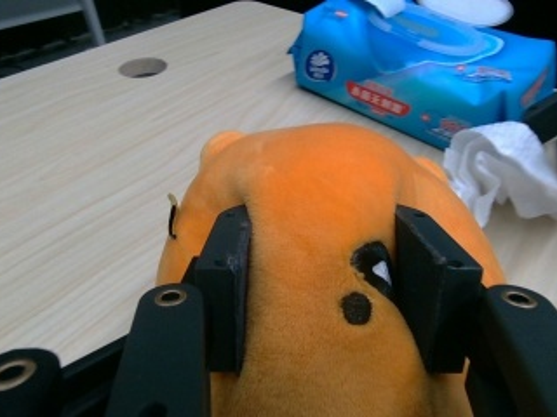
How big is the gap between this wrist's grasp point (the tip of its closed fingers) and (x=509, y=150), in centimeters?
14.4

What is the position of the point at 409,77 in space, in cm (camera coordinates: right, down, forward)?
(10.0, -10.0, 28.5)

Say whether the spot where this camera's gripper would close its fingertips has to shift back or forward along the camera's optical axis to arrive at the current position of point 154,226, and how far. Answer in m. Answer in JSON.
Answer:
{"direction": "forward", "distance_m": 0.129}

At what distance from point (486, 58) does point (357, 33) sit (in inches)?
3.99

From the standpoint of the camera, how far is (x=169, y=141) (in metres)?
0.307

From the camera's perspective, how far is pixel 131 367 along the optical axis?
0.052 metres

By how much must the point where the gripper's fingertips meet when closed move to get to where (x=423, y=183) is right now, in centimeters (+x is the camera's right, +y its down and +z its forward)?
(3.9, -1.6, 1.9)

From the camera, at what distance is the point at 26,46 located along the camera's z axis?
1.887 metres

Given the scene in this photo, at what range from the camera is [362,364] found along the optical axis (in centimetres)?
7.4

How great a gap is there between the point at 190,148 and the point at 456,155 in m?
0.193

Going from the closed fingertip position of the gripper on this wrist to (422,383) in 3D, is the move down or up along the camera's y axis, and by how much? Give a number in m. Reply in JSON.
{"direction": "down", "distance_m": 0.028}

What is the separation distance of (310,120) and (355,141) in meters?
0.231

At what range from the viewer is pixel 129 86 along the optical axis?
373mm

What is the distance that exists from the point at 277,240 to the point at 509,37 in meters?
0.329

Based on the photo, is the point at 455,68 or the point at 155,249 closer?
the point at 155,249

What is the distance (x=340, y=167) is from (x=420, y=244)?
0.093ft

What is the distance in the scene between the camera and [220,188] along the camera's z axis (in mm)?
113

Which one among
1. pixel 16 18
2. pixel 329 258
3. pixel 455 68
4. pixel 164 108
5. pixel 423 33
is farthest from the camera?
pixel 16 18

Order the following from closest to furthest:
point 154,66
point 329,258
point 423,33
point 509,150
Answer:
point 329,258, point 509,150, point 423,33, point 154,66

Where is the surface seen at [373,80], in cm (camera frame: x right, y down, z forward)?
(7.7, -10.4, 30.6)

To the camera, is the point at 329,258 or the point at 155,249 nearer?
the point at 329,258

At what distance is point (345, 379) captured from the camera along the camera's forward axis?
0.072 metres

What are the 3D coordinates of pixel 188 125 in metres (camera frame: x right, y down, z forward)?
(-0.076, -0.070, 0.323)

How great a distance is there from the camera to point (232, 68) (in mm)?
401

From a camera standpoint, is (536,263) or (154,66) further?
(154,66)

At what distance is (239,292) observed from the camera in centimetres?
7.4

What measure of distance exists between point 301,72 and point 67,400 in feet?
1.102
